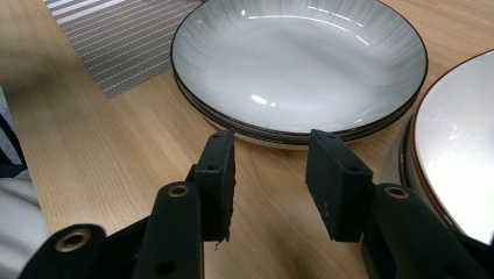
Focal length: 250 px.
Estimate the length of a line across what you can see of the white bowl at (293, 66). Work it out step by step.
Real span ≈ 16.0 cm
Edges: (175, 72), (425, 72)
Apparent span = 425 - 175 = 250 px
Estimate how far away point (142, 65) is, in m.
0.23
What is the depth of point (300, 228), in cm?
14.4
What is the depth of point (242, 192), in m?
0.16
